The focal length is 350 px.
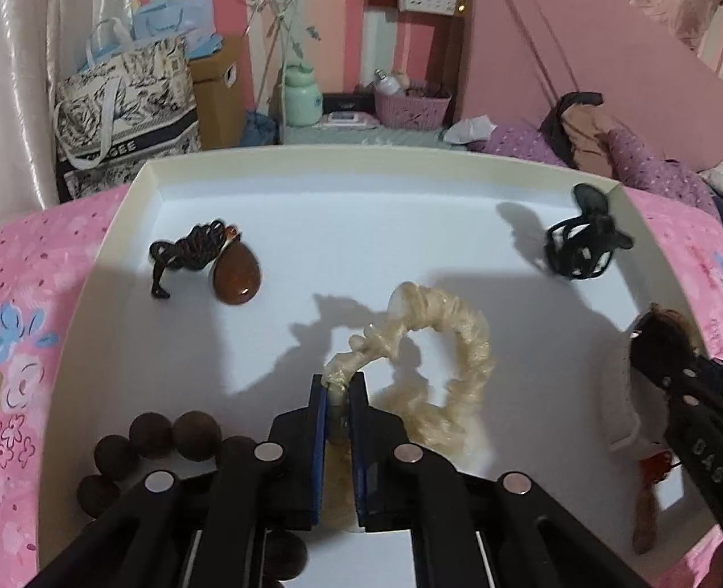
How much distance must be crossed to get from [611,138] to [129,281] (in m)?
1.060

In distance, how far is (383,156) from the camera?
0.194 m

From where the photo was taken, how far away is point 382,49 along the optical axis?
0.780 m

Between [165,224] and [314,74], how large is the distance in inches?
32.10

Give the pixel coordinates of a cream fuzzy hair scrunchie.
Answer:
[464,357]

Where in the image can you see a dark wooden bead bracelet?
(155, 443)

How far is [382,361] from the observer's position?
0.497ft

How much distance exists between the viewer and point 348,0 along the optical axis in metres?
0.651

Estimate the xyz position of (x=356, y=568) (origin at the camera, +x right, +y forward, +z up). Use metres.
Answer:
(0.000, 0.103, -0.103)

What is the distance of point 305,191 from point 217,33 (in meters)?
0.806

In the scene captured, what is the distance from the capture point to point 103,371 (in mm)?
129

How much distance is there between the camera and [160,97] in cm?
41.7

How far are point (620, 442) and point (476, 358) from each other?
0.096 meters

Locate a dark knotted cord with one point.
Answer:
(205,246)

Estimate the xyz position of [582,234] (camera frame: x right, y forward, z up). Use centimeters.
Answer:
(12.3, 16.6, 3.3)

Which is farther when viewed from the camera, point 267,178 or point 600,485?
point 267,178

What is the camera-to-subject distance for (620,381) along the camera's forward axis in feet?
0.440

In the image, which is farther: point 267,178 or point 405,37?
point 405,37

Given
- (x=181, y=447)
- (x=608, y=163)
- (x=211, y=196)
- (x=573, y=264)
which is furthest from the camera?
(x=608, y=163)

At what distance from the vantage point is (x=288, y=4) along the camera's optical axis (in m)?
0.628

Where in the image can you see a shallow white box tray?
(131, 209)
